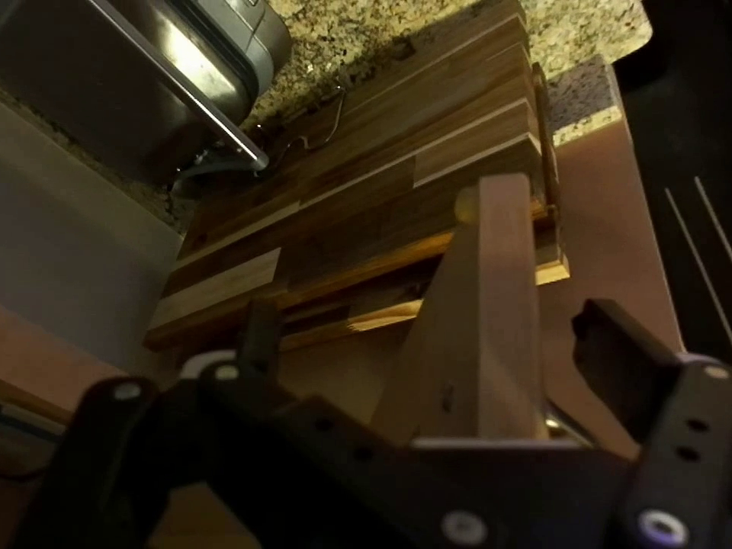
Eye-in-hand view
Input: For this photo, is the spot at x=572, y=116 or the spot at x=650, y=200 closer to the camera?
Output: spot at x=650, y=200
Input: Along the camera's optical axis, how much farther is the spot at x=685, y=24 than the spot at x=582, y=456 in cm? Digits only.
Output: 59.3
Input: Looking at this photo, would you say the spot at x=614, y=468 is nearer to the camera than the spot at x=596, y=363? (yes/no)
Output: yes
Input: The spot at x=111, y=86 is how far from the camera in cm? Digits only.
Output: 59.0
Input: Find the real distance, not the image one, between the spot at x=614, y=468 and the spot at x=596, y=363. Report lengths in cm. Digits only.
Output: 6.7
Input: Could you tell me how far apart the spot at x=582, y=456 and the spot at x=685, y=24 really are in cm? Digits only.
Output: 75.7
